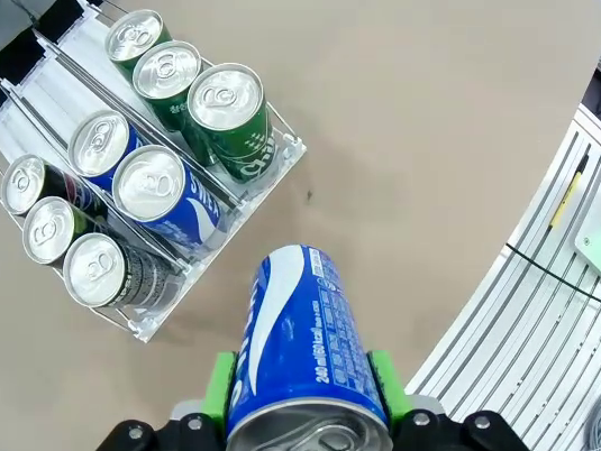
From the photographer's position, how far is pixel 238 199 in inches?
15.19

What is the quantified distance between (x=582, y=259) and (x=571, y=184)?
11.8 centimetres

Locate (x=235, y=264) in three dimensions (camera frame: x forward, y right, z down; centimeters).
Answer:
(38.2, -6.2, 3.7)

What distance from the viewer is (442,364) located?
1.577 ft

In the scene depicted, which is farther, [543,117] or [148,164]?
[543,117]

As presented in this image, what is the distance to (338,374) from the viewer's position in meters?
0.106

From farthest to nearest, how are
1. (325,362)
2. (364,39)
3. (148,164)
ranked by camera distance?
(364,39), (148,164), (325,362)

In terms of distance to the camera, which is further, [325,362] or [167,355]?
[167,355]

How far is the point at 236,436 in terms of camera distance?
3.89 inches

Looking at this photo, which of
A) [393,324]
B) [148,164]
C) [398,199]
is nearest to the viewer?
[148,164]

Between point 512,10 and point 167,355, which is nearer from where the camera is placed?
point 167,355

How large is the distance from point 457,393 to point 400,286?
220mm

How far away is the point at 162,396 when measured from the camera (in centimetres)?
35.8

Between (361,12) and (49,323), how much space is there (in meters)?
0.504

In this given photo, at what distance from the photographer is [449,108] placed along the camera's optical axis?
40.9cm

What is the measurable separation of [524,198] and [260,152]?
28.1cm

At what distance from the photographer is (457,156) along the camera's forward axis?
397 mm

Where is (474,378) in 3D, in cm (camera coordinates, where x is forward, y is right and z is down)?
(47.5, 23.1, 20.1)

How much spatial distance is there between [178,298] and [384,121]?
0.897 ft

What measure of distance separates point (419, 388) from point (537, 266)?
0.233 metres

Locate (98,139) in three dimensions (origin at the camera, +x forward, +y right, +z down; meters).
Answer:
(0.259, -0.143, -0.062)

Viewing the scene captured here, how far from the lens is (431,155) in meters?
0.398

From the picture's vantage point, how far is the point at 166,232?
284mm
